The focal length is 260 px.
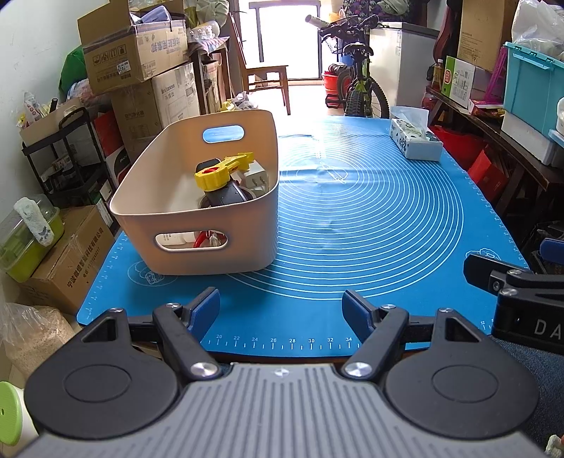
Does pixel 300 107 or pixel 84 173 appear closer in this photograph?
pixel 84 173

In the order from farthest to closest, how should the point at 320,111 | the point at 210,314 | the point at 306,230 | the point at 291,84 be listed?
the point at 291,84 > the point at 320,111 > the point at 306,230 > the point at 210,314

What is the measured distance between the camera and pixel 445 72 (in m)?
0.941

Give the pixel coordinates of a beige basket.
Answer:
(212,247)

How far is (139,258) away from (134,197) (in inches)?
3.73

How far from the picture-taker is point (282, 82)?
1.891 m

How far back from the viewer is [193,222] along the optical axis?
0.246 metres

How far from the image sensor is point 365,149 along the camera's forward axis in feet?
1.848

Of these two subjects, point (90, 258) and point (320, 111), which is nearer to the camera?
point (90, 258)

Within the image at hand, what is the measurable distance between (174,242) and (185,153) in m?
0.211

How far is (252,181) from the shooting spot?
402 millimetres

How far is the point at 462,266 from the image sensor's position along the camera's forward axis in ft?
1.007

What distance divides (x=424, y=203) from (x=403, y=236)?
107 mm

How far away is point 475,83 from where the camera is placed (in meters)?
0.767

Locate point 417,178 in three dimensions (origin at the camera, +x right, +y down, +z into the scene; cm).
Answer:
(26.6, -10.4, 47.0)

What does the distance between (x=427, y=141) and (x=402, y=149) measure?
0.218ft

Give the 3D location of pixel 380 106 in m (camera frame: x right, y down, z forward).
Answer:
(0.611, -0.787, 1.456)

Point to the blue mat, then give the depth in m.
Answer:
[353, 218], 0.391 m

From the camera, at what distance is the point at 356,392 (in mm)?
49
